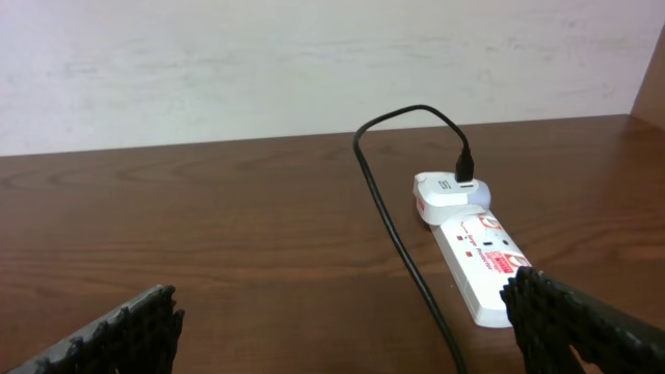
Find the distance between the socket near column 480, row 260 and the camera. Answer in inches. About 11.7 in from the camera.
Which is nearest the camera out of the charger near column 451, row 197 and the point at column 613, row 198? The charger near column 451, row 197 is closest.
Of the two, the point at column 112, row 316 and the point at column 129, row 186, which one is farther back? It would be the point at column 129, row 186.
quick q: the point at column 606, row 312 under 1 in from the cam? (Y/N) N
